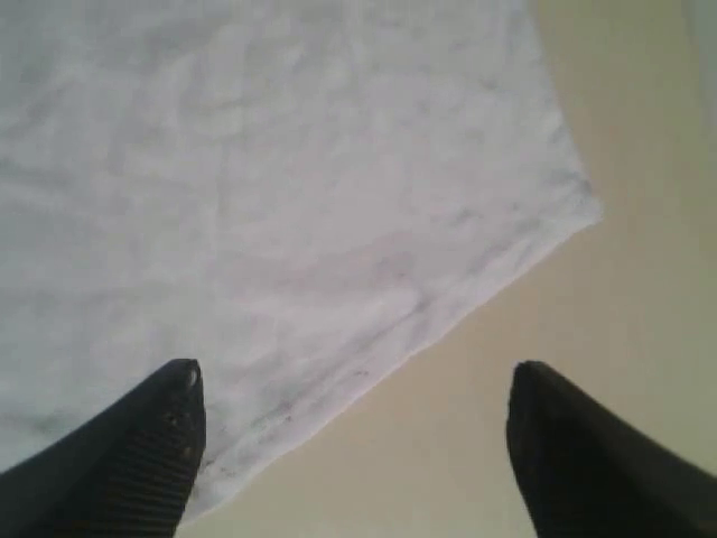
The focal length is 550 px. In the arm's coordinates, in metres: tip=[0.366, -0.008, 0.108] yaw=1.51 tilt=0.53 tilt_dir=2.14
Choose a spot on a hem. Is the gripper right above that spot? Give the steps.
Hem: at (370, 374)
Going straight down, the gripper lands at: (219, 303)
Error right in the image ≈ 0.076 m
Error up in the image ≈ -0.040 m
Image right, in the arm's axes = (cos(yaw), sin(yaw)) = (cos(1.51), sin(1.51)) = (0.061, 0.998)
Image up, in the arm's axes = (-sin(yaw), cos(yaw)) = (-0.998, 0.061)
Move = error right * image right + error up * image up = 0.076 * (0.061, 0.998) + (-0.040) * (-0.998, 0.061) = (0.045, 0.073) m
Goal = tip + move = (0.366, -0.008) + (0.045, 0.073) = (0.411, 0.065) m
Distance to move = sqrt(0.045^2 + 0.073^2) = 0.086 m
Lined up (within 0.02 m)? 0.086 >= 0.02, so no
